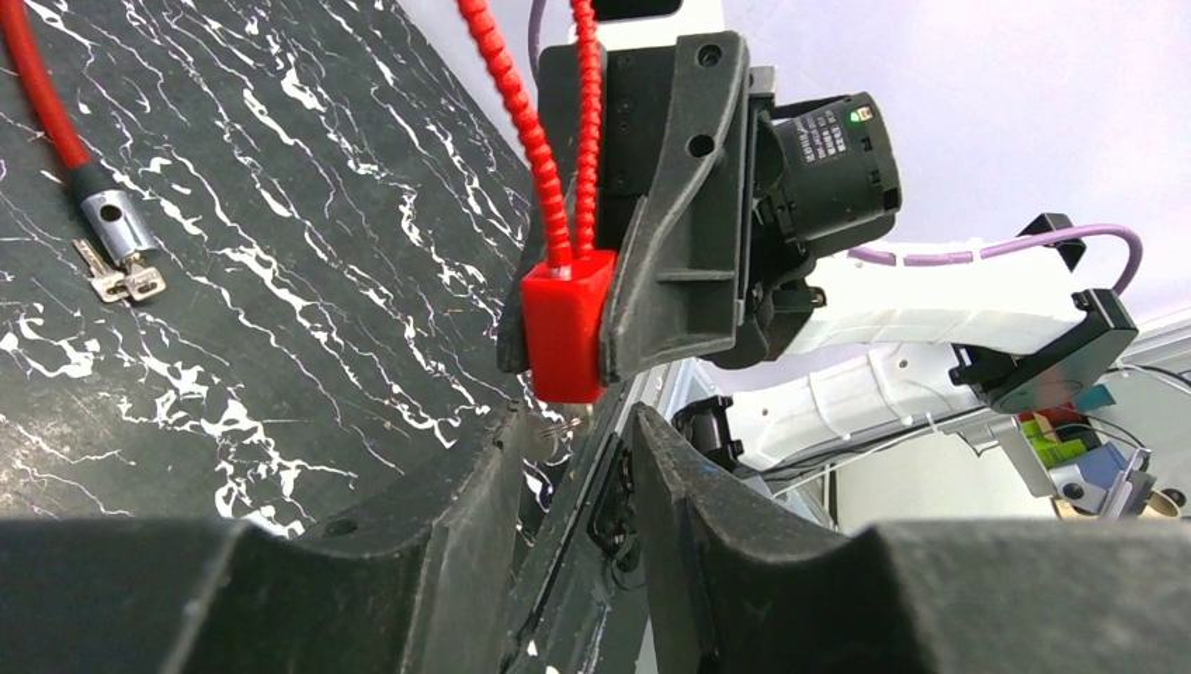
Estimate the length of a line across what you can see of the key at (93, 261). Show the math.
Physical size: about 4.0 cm
Edge pixels: (79, 240), (120, 298)
Apparent size = sqrt((120 - 79)^2 + (298 - 240)^2) = 71 px
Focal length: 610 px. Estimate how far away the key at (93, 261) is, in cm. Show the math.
Distance = focal length * physical size / apparent size = 610 * 4.0 / 71 = 34.4 cm
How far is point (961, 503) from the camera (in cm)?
265.6
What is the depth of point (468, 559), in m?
0.093
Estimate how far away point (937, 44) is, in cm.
60.4
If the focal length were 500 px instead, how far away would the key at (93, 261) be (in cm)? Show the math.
Distance = focal length * physical size / apparent size = 500 * 4.0 / 71 = 28.2 cm
